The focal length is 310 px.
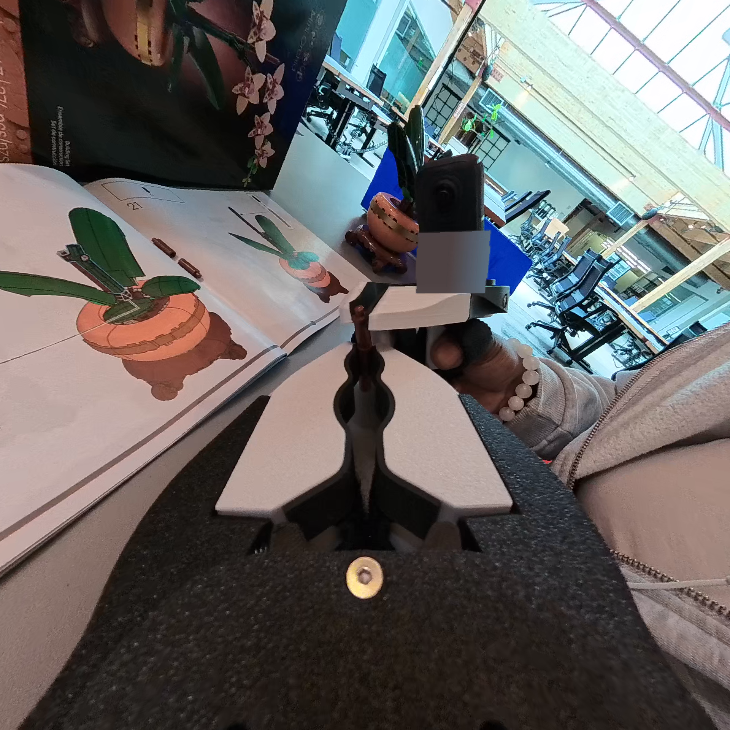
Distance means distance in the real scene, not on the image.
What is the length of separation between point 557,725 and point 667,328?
6.969 metres

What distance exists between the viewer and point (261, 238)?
0.290 m

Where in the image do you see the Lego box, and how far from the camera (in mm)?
(158,79), 201 mm

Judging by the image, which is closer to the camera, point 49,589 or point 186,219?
point 49,589

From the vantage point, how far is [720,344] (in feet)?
0.703

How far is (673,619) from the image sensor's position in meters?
0.143

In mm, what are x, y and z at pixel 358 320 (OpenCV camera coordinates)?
(-2, -17, 115)

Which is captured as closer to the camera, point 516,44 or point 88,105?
point 88,105

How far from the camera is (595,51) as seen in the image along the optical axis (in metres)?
4.374

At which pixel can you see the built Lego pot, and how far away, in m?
(391, 229), 0.364 m

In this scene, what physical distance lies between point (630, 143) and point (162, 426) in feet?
23.308

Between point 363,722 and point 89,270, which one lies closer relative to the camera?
point 363,722

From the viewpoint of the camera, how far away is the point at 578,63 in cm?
450.0

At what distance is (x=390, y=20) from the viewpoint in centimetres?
474.3

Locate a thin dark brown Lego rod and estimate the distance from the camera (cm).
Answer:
(362, 335), 11.8 cm

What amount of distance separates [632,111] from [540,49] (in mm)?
1652

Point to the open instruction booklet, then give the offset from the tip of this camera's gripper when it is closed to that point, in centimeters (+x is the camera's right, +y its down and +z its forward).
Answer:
[138, 300], offset (-12.1, -2.6, 2.0)

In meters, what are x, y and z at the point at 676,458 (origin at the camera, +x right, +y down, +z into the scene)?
(0.201, 0.060, 0.197)

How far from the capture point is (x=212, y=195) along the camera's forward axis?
0.290m

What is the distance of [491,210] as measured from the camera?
1628mm

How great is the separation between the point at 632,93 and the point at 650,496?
695.8cm
